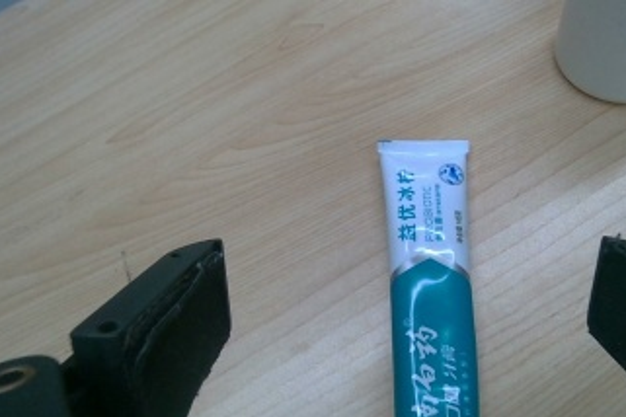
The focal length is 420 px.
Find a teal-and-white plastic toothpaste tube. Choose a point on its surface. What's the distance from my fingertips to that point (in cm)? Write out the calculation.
Where the fingertips would meet: at (398, 262), depth ≈ 11.4 cm
Teal-and-white plastic toothpaste tube: at (424, 164), depth ≈ 20.6 cm
Forward = object depth − fingertip depth = 20.6 − 11.4 = 9.2 cm
Right of the fingertips ≈ 2.0 cm
Down from the fingertips ≈ -4.1 cm
Total distance = √(forward² + right² + down²) = √(9.2² + 2.0² + (-4.1)²) = 10.3 cm
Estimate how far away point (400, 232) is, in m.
0.191
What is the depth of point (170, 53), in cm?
28.5
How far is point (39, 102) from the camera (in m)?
0.294
